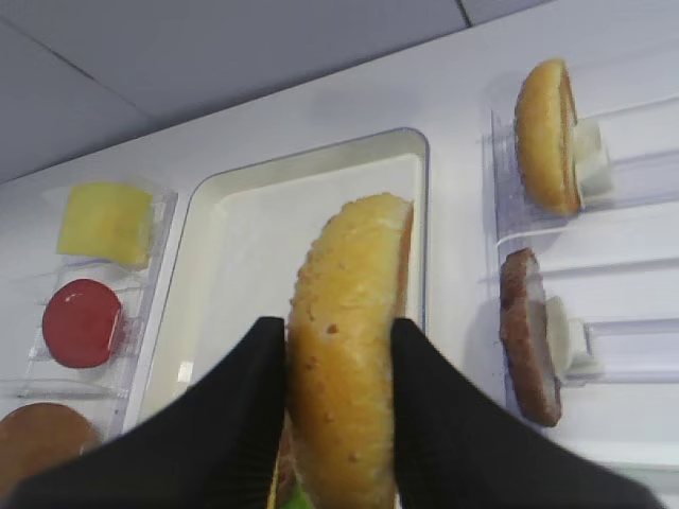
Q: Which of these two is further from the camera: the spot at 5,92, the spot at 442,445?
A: The spot at 5,92.
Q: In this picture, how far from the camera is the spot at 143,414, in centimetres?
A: Around 43.2 centimeters.
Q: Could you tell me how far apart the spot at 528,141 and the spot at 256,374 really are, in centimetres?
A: Around 24.0 centimeters.
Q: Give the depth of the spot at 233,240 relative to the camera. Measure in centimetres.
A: Around 49.8 centimeters.
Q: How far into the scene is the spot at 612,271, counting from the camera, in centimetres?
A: Around 31.9 centimeters.
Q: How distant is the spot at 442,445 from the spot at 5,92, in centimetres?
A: Around 72.0 centimeters.
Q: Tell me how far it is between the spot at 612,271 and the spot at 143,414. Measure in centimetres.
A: Around 37.0 centimeters.
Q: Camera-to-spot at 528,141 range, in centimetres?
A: Around 28.4 centimeters.
